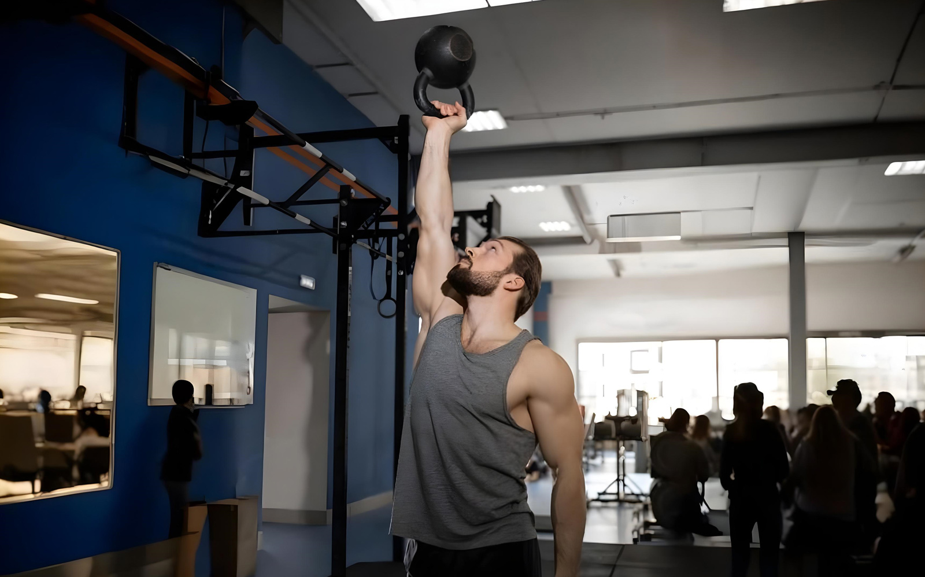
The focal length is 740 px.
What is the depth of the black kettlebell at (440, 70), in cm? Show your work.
Opposite edges: (444, 25), (440, 117)
Actual span ~ 24.3 cm
Span in the image = sqrt((444 - 440)**2 + (117 - 25)**2) = 92 px
Depth = focal length * actual span / span in the image = 740 * 24.3 / 92 = 195.5 cm
